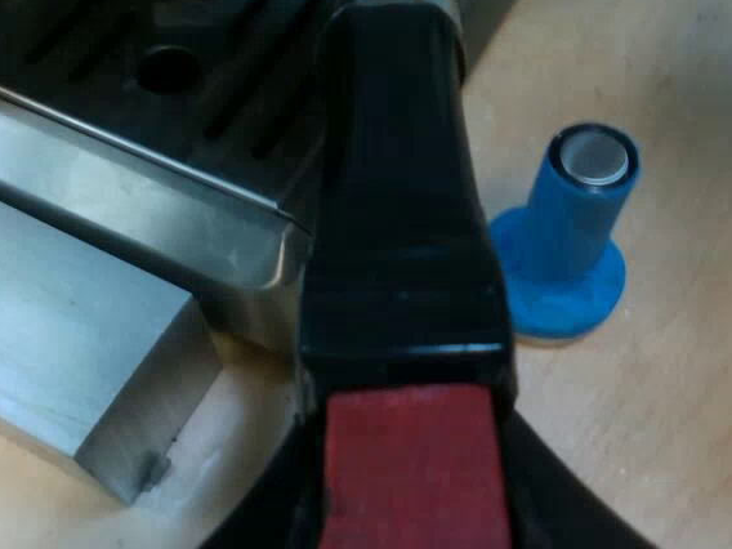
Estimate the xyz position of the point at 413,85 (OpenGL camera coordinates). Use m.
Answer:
(0.007, 0.028, -0.119)

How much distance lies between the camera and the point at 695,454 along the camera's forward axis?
23.6cm

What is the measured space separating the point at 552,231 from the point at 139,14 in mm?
144

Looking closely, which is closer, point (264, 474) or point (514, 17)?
point (264, 474)

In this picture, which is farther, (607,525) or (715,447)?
(715,447)

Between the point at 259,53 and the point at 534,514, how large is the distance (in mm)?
190

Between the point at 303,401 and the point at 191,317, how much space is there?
12.6 centimetres

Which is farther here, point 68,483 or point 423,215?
point 68,483

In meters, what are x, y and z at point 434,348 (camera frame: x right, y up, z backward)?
(0.008, -0.009, -0.089)

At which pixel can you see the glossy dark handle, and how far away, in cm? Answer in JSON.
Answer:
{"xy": [398, 228], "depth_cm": 10.1}

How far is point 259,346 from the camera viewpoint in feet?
0.833

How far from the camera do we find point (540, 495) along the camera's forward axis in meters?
0.088

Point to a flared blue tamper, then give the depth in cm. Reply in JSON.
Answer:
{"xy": [567, 250], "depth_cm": 22.4}

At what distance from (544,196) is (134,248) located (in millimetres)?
113

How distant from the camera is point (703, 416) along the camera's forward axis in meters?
0.242

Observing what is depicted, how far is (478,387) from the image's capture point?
0.090 meters

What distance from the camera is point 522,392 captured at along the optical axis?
0.246 metres

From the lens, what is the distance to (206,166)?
0.221 metres

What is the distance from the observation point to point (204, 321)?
0.222 meters
